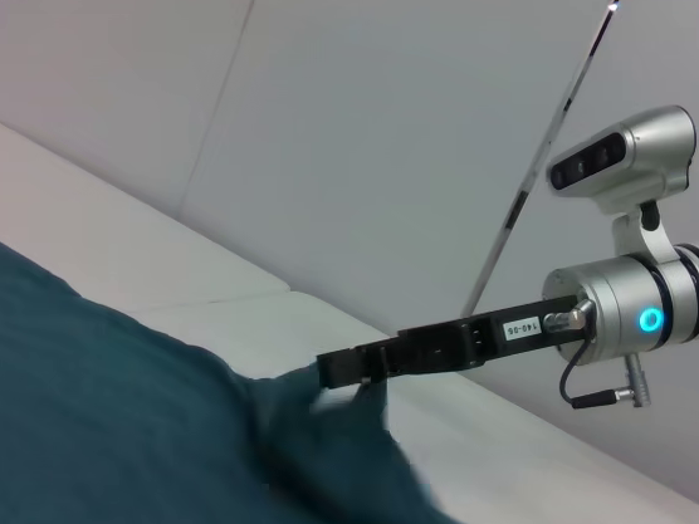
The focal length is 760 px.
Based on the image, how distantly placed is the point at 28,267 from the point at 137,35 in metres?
0.478

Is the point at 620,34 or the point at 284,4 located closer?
the point at 620,34

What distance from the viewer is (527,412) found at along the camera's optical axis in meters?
0.782

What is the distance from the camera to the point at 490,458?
2.045ft

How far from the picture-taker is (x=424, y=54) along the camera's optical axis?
83.4 cm

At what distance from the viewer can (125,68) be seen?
97.3 centimetres

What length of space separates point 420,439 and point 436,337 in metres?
0.171

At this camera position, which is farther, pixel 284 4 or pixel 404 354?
pixel 284 4

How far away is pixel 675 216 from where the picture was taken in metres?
0.754

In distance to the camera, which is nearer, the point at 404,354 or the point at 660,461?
the point at 404,354

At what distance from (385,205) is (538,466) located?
1.104 ft

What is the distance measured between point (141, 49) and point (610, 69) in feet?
1.830

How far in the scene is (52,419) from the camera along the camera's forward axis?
408 mm

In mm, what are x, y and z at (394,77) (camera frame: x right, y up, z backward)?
(49, 204, -847)

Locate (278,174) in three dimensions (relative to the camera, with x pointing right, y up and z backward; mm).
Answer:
(-84, 104, -903)

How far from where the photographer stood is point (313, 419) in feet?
1.592

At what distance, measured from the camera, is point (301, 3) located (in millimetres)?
884

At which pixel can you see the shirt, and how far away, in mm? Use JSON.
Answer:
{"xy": [87, 426], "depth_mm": 414}
